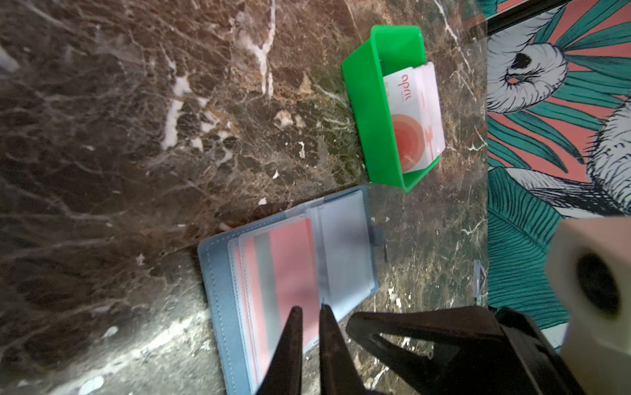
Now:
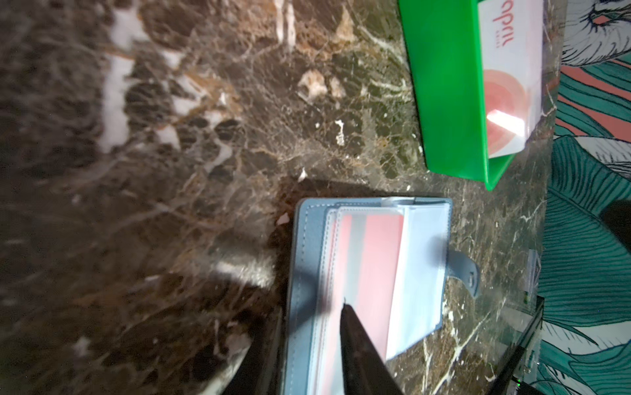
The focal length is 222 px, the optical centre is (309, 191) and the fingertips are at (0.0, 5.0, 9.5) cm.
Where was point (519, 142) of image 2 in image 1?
[424, 163]
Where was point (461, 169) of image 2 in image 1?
[389, 180]
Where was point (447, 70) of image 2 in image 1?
[372, 113]
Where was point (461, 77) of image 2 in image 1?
[380, 118]
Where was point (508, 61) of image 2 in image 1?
[410, 109]
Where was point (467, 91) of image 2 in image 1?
[384, 127]
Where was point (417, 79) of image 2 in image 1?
[357, 118]
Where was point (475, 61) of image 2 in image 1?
[385, 109]
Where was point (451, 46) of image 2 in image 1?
[372, 99]
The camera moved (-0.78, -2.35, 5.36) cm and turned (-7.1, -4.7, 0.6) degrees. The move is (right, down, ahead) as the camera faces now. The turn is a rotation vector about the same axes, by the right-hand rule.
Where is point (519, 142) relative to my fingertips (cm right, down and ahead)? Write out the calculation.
In image 1: (424, 163)
Lens distortion: small
Corrected for the turn = (424, 163) rotated by (7.1, 4.7, -0.6) degrees = (451, 131)
Parallax in x = 451 - 519 = -68 px
Pixels from centre = 451 - 309 = 142 px
Depth = (focal length × move right - pixels from centre × move ahead) / parallax = (222 × (-0.78) - 142 × 5.36) / (-68) = (-173.16 - 761.12) / (-68) = -934.28 / (-68) = 13.7 cm
Right of the camera ≈ 13.1 cm
Down from the camera ≈ -2.9 cm
Offset = (right, down, depth) - fingertips = (13.1, -2.9, 13.7) - (0.0, 5.0, 9.5) = (13.1, -7.9, 4.2) cm
Between the fingers? no
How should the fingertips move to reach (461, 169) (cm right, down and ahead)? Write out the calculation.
In image 1: (389, 180)
Lens distortion: small
Corrected for the turn = (389, 180) rotated by (7.1, 4.7, -0.6) degrees = (411, 150)
Parallax in x = 411 - 461 = -50 px
Pixels from centre = 411 - 309 = 102 px
Depth = (focal length × move right - pixels from centre × move ahead) / parallax = (222 × (-0.78) - 102 × 5.36) / (-50) = (-173.16 - 546.72) / (-50) = -719.88 / (-50) = 14.4 cm
Right of the camera = (x - centre x) × depth / focal length = (461 - 309) × 14.4 / 222 = 9.9 cm
Down from the camera = (y - centre y) × depth / focal length = (169 - 191) × 14.4 / 222 = -1.4 cm
Offset = (right, down, depth) - fingertips = (9.9, -1.4, 14.4) - (0.0, 5.0, 9.5) = (9.9, -6.4, 4.9) cm
Between the fingers? no
